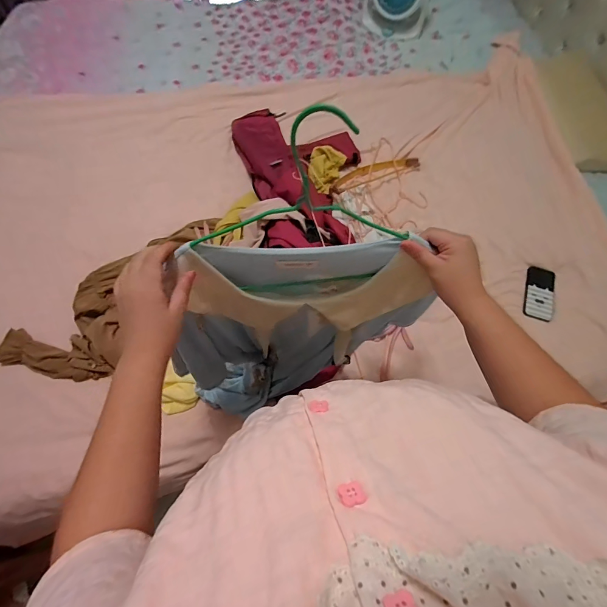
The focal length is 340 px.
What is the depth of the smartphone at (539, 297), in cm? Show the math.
Edge pixels: (543, 268), (537, 320)
Real size across the view ~ 15.1 cm
Apparent size = sqrt((543 - 537)**2 + (320 - 268)**2) = 52 px
Distance from the camera = focal length * real size / apparent size = 340 * 15.1 / 52 = 98.7 cm
